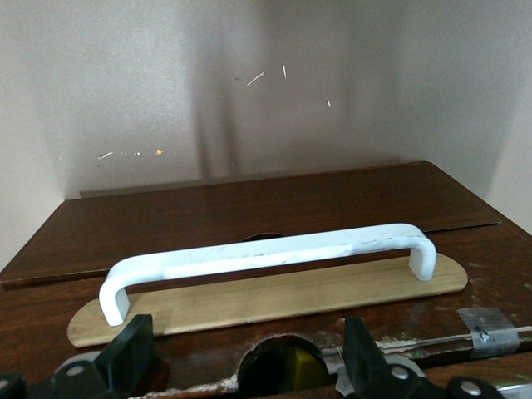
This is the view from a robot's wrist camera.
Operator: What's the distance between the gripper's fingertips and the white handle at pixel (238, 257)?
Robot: ~3.9 cm.
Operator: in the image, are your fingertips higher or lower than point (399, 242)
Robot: Lower.
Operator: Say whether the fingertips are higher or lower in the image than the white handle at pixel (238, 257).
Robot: Lower.
